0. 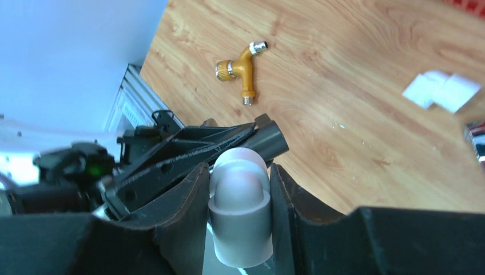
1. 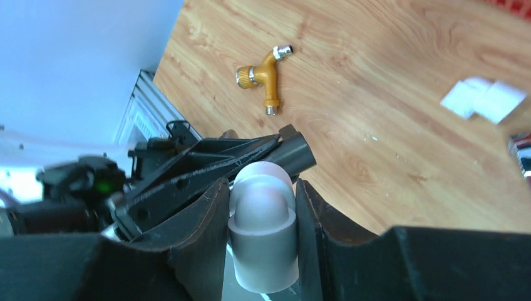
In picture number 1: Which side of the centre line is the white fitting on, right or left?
right
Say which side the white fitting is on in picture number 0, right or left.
right
